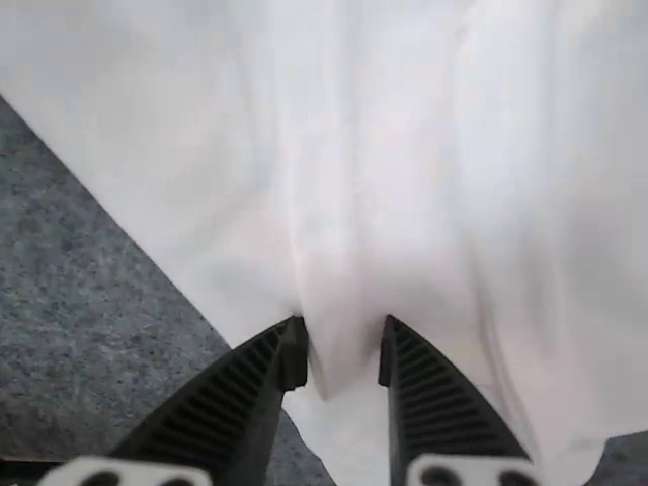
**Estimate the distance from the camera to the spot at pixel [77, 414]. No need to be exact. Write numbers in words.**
One hundred sixty-two millimetres

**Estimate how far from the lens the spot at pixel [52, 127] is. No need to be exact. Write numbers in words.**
One hundred ten millimetres

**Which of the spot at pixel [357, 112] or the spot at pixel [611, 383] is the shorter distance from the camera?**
The spot at pixel [357, 112]

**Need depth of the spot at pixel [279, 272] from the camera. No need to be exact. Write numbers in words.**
One hundred thirty-three millimetres

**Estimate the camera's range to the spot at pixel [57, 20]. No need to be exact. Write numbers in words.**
Ninety-seven millimetres

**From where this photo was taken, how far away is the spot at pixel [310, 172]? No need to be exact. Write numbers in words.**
One hundred twenty millimetres

